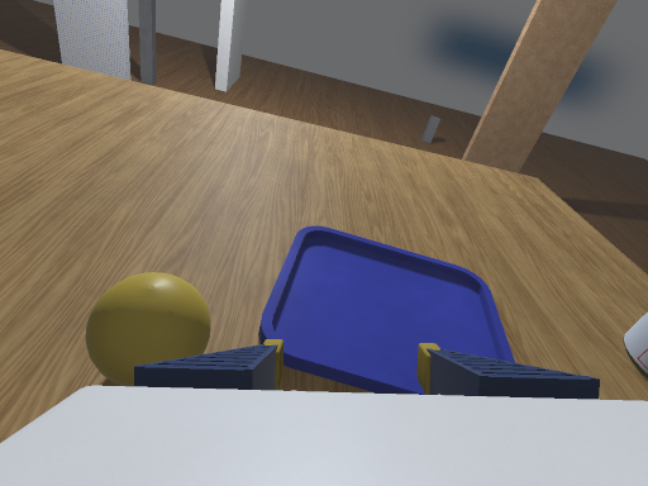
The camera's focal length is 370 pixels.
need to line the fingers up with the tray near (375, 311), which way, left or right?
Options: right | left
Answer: right
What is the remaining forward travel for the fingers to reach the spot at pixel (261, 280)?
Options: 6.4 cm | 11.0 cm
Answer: 11.0 cm
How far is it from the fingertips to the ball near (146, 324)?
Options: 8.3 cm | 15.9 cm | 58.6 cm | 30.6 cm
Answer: 8.3 cm
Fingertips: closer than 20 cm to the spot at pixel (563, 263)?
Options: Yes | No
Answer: No
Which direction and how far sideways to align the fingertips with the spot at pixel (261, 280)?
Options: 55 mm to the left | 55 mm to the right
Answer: 55 mm to the left
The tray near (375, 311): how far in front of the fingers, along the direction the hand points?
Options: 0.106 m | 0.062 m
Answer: 0.106 m
